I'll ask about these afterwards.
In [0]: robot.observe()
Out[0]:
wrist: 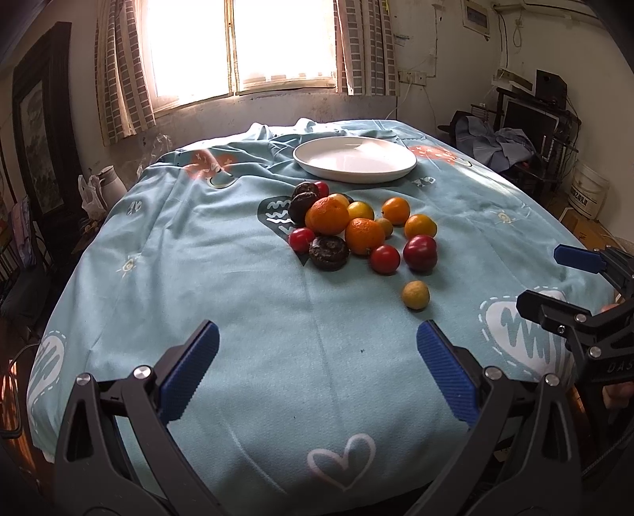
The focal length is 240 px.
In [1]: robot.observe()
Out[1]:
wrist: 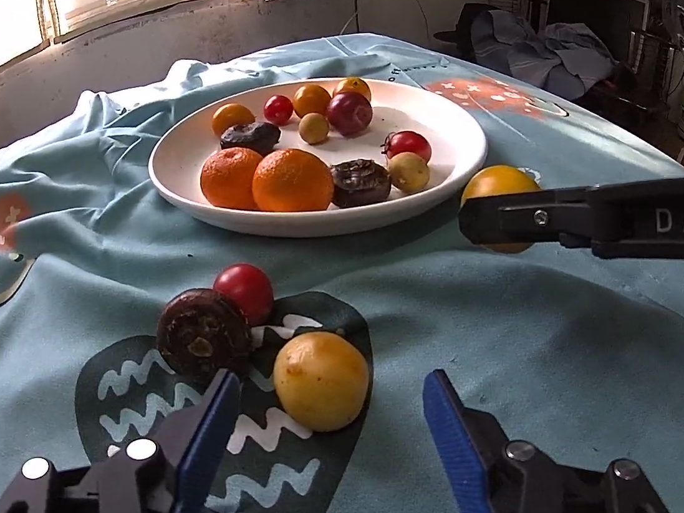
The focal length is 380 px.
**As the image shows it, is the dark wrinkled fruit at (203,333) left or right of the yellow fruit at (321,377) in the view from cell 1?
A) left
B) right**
A)

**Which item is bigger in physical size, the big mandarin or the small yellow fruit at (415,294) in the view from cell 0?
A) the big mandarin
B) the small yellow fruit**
A)

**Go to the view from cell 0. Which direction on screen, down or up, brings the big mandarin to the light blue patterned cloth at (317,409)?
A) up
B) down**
B)

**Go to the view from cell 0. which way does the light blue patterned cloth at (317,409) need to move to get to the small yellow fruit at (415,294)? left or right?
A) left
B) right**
B)

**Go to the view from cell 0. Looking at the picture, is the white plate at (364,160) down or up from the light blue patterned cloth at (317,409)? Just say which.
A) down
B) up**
B)

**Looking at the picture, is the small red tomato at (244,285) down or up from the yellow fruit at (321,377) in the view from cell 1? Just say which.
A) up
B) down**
A)

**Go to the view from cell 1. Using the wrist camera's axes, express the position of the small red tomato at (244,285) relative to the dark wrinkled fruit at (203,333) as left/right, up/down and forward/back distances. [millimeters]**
12 mm to the right / 19 mm up / 24 mm forward

